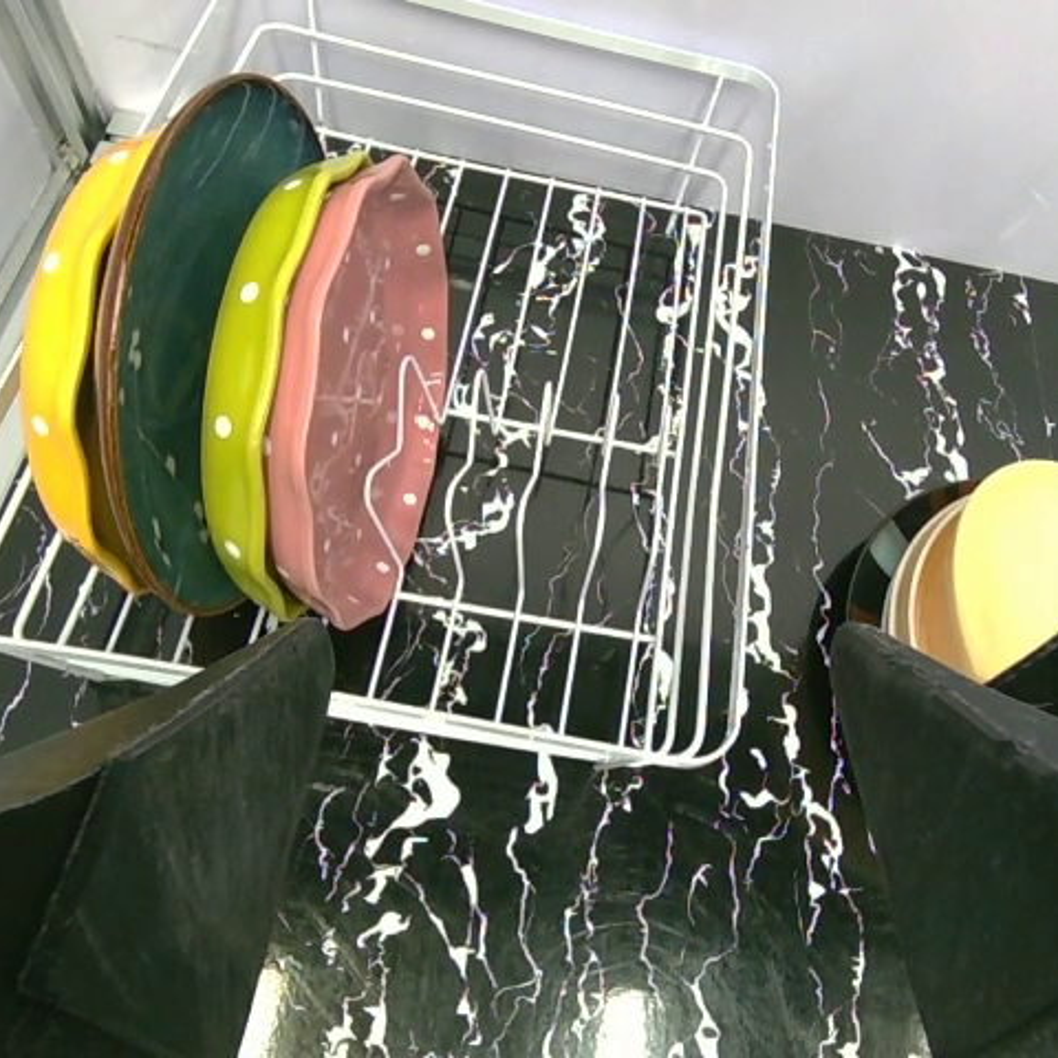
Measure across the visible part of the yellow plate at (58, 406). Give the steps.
True span ≈ 13.1 cm
Edges: (79, 550), (90, 167)
Span in the image = √((90 - 79)² + (550 - 167)²) = 383 px
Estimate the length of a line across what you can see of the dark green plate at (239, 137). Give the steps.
True span ≈ 18.1 cm
Edges: (145, 584), (239, 76)
Span in the image = √((239 - 145)² + (584 - 76)²) = 517 px
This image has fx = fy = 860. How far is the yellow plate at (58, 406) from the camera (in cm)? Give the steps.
Distance from the camera = focal length × true span / span in the image = 860 × 13.1 / 383 = 29.4 cm
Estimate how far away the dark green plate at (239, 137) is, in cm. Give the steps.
Distance from the camera = focal length × true span / span in the image = 860 × 18.1 / 517 = 30.1 cm
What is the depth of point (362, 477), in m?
0.360
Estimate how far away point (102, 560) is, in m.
0.309
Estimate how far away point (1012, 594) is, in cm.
41.7
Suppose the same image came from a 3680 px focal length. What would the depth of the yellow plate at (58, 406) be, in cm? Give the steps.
Distance from the camera = focal length × true span / span in the image = 3680 × 13.1 / 383 = 125.9 cm
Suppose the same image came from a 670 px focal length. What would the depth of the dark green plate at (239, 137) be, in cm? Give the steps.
Distance from the camera = focal length × true span / span in the image = 670 × 18.1 / 517 = 23.5 cm
